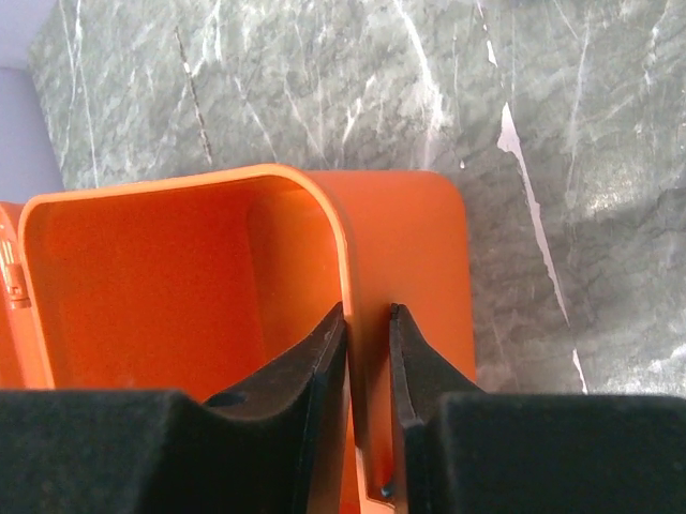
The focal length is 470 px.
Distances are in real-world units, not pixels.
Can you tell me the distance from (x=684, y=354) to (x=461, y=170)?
0.124 metres

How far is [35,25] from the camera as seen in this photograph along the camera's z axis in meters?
0.508

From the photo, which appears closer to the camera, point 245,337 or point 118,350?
point 118,350

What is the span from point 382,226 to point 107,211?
0.144 metres

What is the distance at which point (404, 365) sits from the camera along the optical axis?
0.299ft

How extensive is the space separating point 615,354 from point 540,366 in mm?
35

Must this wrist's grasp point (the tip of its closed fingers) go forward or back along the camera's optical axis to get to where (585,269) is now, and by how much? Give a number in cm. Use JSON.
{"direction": "forward", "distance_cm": 4.2}

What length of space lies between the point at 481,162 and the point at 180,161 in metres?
0.260

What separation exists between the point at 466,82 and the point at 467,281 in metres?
0.094

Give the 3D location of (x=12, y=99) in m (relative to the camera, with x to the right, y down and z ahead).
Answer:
(-0.377, -0.182, 0.568)

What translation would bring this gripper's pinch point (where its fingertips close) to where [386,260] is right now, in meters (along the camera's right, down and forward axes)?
(0.004, -0.017, -0.007)

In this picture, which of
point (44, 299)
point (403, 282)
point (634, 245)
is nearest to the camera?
point (403, 282)

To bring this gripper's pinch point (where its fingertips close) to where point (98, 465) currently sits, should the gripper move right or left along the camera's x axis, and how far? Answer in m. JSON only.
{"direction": "left", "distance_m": 0.025}

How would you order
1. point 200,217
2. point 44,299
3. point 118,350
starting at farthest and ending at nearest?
point 200,217, point 118,350, point 44,299

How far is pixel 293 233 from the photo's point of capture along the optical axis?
0.275 metres

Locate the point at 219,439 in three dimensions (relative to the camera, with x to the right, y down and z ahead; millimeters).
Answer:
(-11, 16, 43)

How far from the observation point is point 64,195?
0.198m

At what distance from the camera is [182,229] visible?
25.5 cm

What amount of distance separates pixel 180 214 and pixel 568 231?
0.192 meters

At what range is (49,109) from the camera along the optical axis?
53.8 centimetres

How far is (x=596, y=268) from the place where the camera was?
0.619 feet

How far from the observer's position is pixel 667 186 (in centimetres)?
16.6

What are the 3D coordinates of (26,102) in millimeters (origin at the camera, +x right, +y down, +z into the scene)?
(-369, -181, 577)

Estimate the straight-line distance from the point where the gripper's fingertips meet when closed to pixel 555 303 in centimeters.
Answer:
10.3

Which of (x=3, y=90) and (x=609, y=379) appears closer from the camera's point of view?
(x=609, y=379)

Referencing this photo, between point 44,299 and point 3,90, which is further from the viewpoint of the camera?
point 3,90

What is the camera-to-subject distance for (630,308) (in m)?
0.182
